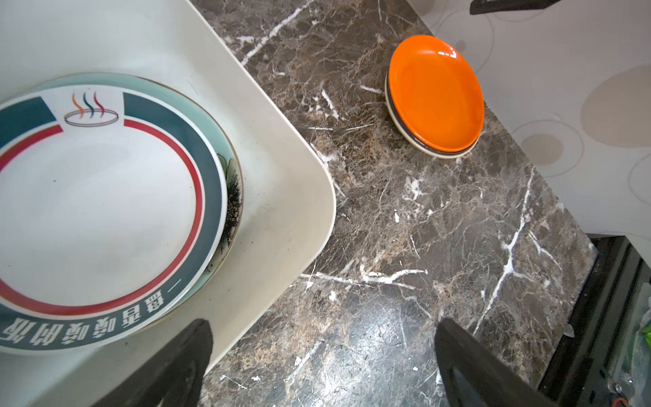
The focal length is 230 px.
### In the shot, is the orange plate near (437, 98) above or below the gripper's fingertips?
above

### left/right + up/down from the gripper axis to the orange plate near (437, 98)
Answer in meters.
0.157 m right / 0.068 m up

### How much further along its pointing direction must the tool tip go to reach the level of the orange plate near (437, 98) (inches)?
10.5 in

